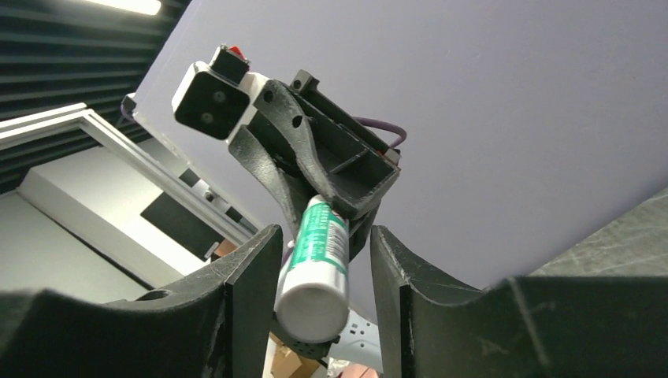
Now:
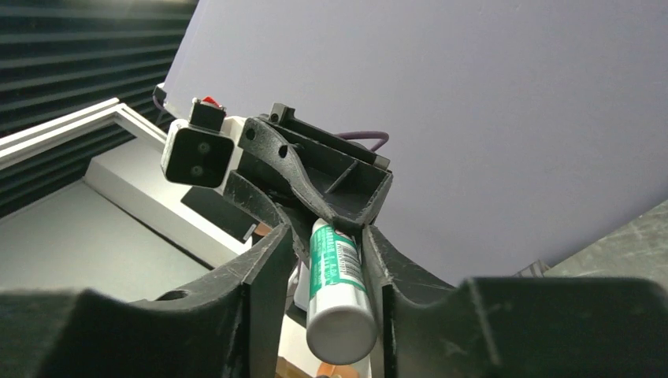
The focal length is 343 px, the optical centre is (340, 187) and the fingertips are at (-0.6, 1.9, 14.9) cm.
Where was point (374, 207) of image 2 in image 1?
[375, 198]
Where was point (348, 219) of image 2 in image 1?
[348, 202]
